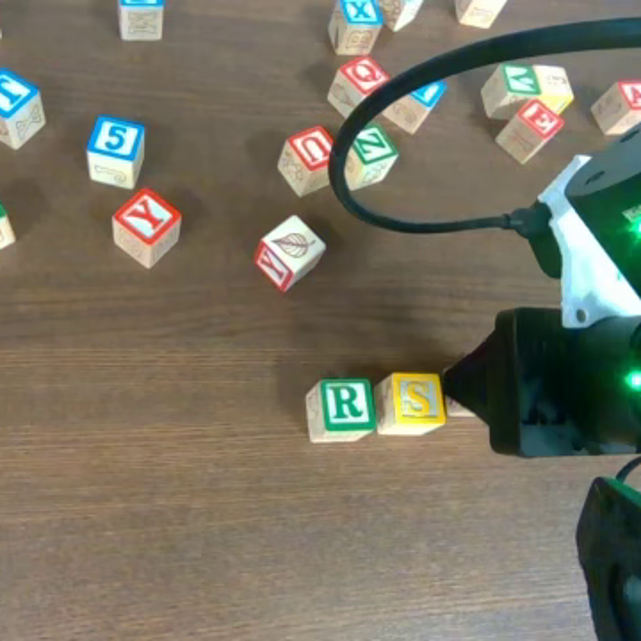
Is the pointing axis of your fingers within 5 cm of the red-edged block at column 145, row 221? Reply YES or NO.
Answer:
NO
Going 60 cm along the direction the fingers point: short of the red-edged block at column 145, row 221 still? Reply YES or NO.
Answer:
NO
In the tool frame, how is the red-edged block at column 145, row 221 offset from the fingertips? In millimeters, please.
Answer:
left 67 mm, down 26 mm and forward 265 mm
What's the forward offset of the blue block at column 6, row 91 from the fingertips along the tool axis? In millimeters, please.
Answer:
316 mm
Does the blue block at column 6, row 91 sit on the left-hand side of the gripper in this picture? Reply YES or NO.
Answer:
YES
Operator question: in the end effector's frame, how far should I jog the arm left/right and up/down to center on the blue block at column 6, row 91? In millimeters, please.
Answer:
left 158 mm and up 43 mm
